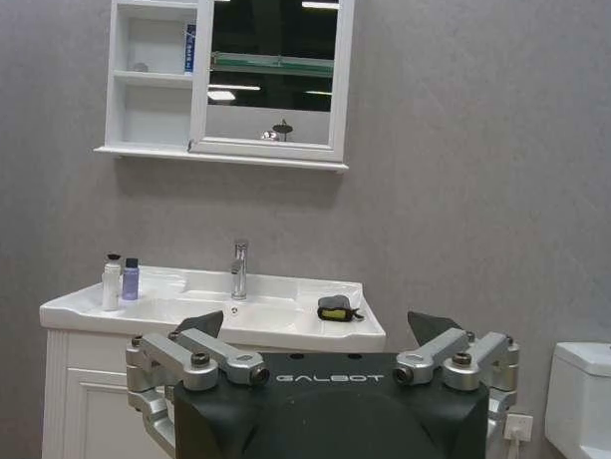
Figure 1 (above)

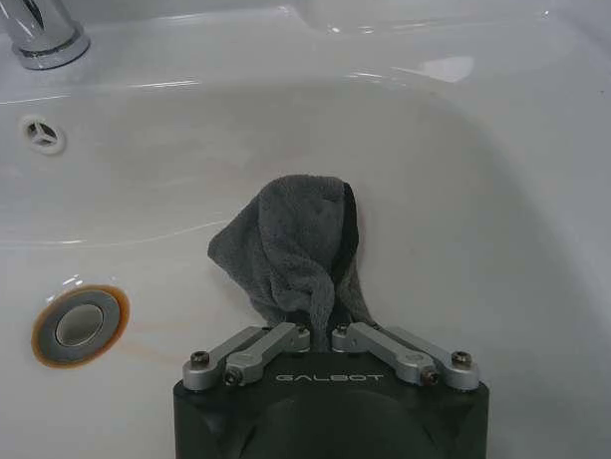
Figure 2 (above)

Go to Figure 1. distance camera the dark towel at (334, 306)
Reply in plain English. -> Close to 4 ft.
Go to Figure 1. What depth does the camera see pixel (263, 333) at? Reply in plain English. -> Roughly 3 ft.
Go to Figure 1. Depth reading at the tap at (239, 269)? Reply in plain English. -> Roughly 4 ft.
